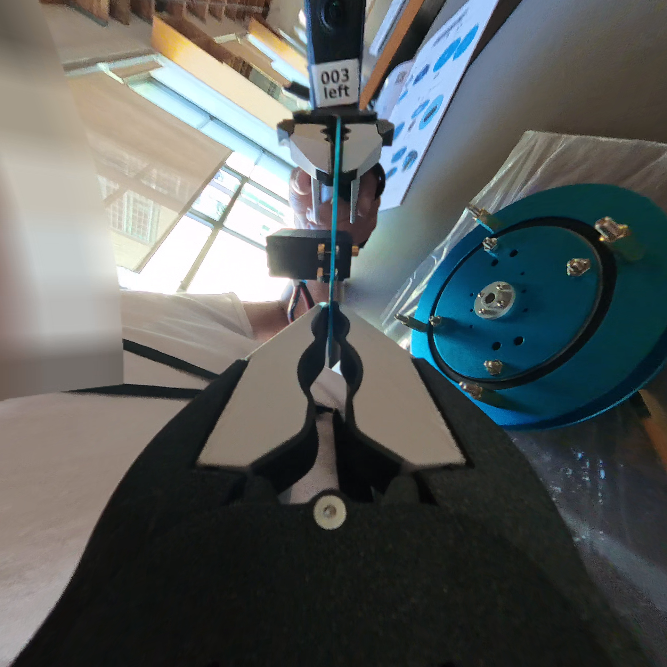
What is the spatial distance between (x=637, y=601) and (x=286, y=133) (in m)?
0.274

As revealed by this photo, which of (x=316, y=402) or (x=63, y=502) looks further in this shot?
(x=316, y=402)

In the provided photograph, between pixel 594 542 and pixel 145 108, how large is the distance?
4.094 m

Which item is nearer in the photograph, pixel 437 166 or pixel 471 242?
pixel 471 242

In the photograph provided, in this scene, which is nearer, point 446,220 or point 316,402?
point 446,220

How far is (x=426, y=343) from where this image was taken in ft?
0.574

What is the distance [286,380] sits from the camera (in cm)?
8.6

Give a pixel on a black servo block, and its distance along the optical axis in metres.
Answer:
(299,254), 0.144 metres

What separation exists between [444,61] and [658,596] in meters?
0.522

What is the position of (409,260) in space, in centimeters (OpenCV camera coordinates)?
(7.5, -7.2, 27.8)

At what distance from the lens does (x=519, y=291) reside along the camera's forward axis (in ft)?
0.434

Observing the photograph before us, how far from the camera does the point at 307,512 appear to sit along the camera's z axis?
5.1 cm

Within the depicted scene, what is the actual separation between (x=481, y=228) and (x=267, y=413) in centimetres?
16.6

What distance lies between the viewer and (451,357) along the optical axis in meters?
0.153

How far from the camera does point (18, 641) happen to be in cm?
15.0

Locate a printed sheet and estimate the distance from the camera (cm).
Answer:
(425, 100), 37.8 cm

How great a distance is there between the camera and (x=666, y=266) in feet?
0.297

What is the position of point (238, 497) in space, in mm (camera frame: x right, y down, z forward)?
(-20, 35, 59)

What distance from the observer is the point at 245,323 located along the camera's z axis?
40.7 cm
